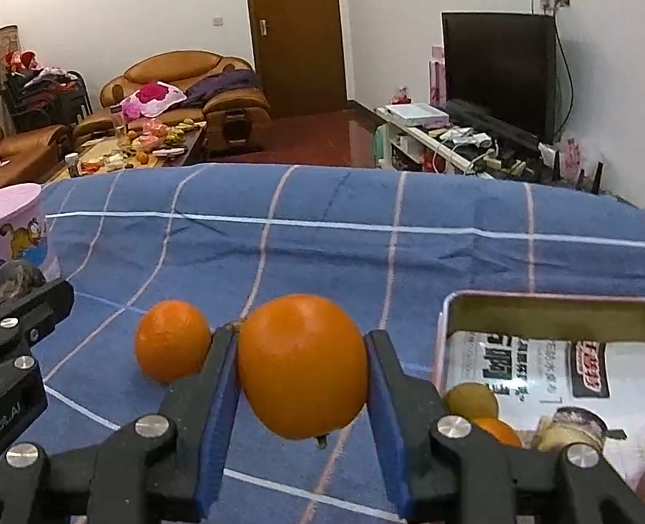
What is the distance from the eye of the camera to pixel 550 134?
1.344m

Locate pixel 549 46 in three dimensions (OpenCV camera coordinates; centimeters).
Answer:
(76.4, -69.2, 118.2)

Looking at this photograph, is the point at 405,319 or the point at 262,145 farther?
the point at 262,145

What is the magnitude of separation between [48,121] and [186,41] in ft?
5.046

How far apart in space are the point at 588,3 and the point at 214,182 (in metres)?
1.460

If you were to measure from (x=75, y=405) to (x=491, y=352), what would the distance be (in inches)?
9.22

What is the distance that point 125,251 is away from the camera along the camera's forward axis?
354 millimetres

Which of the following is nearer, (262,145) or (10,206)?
(10,206)

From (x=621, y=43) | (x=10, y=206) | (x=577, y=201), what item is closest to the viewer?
(x=577, y=201)

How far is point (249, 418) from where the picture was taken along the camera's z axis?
0.694ft

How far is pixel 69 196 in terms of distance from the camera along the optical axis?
423mm

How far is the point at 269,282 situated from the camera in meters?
0.298

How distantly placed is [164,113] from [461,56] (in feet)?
7.500

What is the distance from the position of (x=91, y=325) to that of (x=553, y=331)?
29.7cm

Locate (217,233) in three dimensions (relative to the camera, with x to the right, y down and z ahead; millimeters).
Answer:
(-80, -21, 325)

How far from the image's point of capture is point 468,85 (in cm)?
176.6

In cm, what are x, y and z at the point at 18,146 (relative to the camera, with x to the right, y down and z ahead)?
(-233.3, -85.6, 269.8)

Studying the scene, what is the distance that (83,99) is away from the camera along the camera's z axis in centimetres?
348.5

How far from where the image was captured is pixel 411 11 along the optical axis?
251.0cm

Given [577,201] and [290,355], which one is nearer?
[290,355]

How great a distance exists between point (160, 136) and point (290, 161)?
127.9 cm

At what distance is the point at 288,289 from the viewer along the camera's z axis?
0.292 meters

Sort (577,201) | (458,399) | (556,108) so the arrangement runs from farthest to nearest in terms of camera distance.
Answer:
(556,108) > (577,201) > (458,399)
